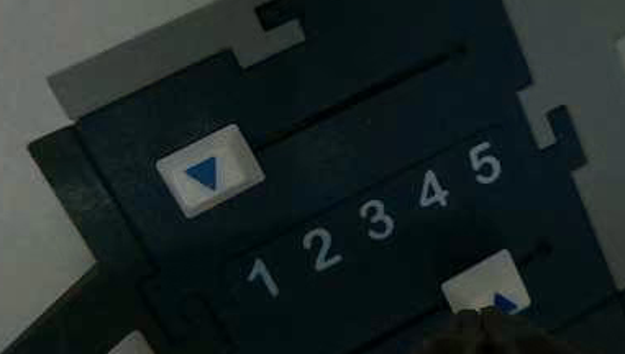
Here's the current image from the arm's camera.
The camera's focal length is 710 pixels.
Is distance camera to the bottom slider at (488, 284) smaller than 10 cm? no
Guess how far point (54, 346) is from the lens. Around 16.7 cm.
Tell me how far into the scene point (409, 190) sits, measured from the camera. The camera is 17.1 cm from point (409, 190).
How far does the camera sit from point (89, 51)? The camera is 17.1 cm from point (89, 51).
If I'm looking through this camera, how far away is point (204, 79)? 16.3 cm from the camera.
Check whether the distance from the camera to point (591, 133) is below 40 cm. yes
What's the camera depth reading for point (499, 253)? Roughly 17.1 cm.
